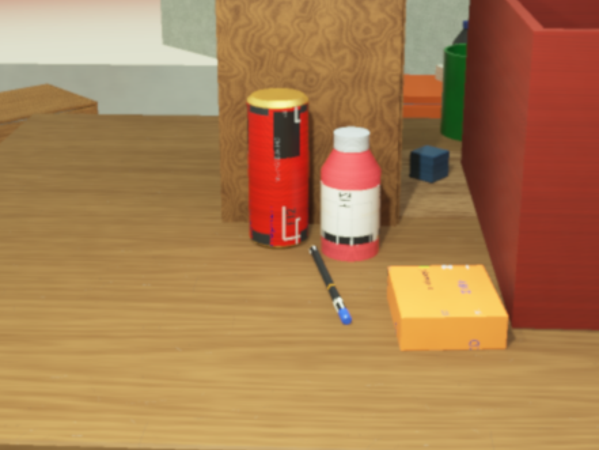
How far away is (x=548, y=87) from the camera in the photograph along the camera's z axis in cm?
66.3

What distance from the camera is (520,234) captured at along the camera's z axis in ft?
2.310

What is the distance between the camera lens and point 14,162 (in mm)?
1096

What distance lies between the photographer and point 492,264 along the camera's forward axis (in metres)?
0.834

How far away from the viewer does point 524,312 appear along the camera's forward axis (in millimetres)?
727

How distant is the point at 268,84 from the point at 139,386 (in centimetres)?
32.6

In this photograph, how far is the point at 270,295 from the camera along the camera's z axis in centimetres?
78.7

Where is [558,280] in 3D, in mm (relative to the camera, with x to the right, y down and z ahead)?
(187, 40, 716)

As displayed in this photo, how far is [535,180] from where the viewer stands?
0.688 m

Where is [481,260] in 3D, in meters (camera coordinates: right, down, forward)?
(0.156, 0.030, 0.849)

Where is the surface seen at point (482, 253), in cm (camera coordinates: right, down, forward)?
(15.9, 2.5, 86.2)

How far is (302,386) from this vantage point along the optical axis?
0.661 meters

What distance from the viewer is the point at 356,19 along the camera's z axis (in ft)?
2.787
